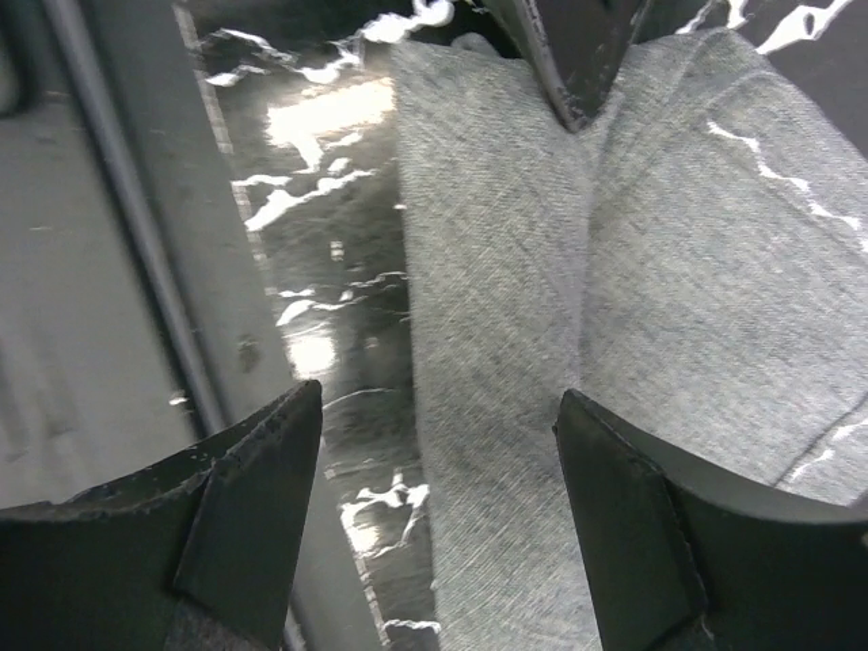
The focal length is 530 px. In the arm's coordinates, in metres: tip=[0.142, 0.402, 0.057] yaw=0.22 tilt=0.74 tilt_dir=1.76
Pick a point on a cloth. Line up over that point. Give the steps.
Cloth: pixel (661, 261)
Spot straight below the gripper: (431, 376)
Error right in the picture ≈ 0.082 m
Error up in the picture ≈ 0.038 m
Picture right, in the arm's axes = (cos(yaw), sin(yaw)) = (cos(0.22), sin(0.22)) = (0.976, 0.218)
Picture up, in the arm's axes = (-sin(yaw), cos(yaw)) = (-0.218, 0.976)
Move = error right * picture right + error up * picture up = 0.082 * (0.976, 0.218) + 0.038 * (-0.218, 0.976) = (0.072, 0.055) m
Target = tip + move = (0.142, 0.402) + (0.072, 0.055) = (0.214, 0.457) m
Length of the move = sqrt(0.072^2 + 0.055^2) = 0.091 m
Lined up before moving (within 0.02 m)? 0.091 >= 0.02, so no
